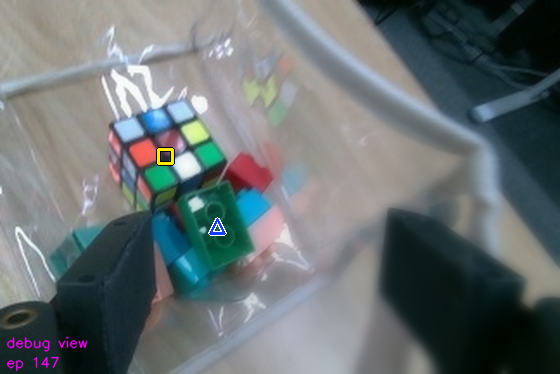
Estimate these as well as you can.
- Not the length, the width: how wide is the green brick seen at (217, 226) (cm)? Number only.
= 4
